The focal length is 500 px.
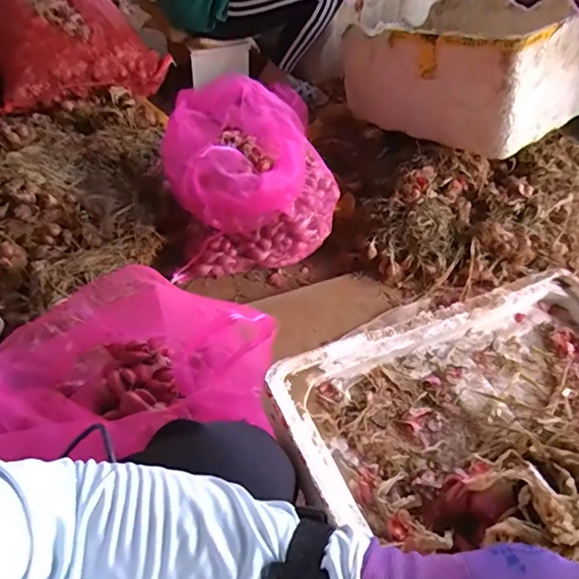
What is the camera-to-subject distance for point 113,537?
286 millimetres

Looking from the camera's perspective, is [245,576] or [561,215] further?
[561,215]

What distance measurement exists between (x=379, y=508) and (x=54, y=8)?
1.560 m

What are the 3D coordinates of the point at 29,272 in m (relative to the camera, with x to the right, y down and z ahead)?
(-0.483, -0.032, 0.923)

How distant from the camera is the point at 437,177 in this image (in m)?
1.278

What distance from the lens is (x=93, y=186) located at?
1110 millimetres

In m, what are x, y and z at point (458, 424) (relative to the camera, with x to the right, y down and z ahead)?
(0.167, 0.133, 0.489)

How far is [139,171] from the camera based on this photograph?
1167mm

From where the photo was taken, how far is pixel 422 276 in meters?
1.120

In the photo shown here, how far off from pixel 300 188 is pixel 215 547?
0.802 m

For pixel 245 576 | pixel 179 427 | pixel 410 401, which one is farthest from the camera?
pixel 410 401

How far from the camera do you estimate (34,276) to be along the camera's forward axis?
91.6 cm

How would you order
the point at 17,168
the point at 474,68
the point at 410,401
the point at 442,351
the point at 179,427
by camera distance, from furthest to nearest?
the point at 474,68 → the point at 17,168 → the point at 442,351 → the point at 410,401 → the point at 179,427

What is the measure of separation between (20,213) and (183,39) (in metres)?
0.793

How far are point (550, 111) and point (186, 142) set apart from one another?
920 mm

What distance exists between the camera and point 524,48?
108.7 centimetres

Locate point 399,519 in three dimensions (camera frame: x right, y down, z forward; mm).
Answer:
(89, 185, 402)

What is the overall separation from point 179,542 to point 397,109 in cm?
133.9

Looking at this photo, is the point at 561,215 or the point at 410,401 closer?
the point at 410,401

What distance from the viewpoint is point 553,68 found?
3.920 feet

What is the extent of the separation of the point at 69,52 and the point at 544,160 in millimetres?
1275

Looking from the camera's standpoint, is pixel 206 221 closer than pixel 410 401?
No

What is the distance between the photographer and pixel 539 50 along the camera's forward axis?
1.124m
